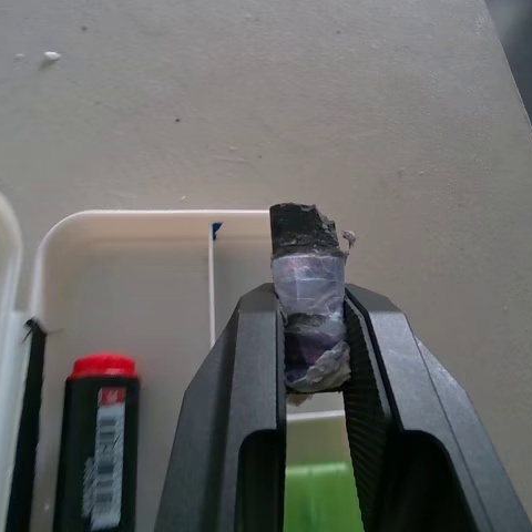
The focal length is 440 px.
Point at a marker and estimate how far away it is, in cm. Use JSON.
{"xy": [306, 304], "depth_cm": 8.7}
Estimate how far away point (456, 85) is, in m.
0.219
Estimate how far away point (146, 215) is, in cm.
15.9
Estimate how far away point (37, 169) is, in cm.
17.1
